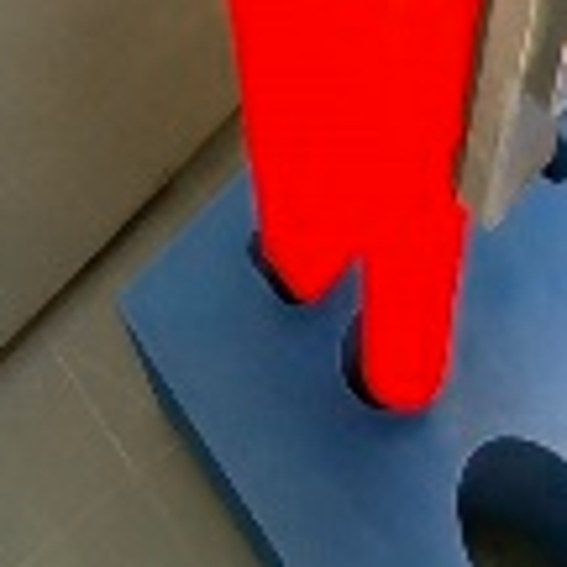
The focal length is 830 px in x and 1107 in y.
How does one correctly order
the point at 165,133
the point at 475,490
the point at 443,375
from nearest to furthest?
the point at 443,375 → the point at 475,490 → the point at 165,133

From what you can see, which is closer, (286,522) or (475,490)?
(286,522)

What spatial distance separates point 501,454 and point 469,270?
0.036m

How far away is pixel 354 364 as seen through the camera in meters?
0.222

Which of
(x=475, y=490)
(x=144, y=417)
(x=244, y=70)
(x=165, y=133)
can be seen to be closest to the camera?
(x=244, y=70)

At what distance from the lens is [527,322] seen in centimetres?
20.5

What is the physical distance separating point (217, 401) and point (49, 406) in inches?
3.29

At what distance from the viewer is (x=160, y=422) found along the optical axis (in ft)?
0.852

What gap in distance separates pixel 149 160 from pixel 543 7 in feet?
0.645

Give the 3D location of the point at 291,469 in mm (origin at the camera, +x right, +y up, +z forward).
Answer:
(2, -33, 197)

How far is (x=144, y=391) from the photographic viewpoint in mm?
265

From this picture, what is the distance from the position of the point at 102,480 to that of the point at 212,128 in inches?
3.89

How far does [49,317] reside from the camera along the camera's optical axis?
0.914 ft

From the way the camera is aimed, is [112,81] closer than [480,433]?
No

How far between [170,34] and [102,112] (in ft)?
0.103

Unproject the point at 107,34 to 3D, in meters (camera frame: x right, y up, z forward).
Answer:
(-0.058, 0.062, 0.272)

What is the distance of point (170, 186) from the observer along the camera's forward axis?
0.962 feet

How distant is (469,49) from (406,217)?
0.028 metres

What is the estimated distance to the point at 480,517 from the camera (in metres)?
0.230

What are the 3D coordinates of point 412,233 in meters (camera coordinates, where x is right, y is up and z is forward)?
(0.022, 0.007, 0.140)

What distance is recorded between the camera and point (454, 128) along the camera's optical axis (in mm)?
126

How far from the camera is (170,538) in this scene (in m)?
0.245

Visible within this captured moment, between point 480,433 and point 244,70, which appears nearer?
point 244,70
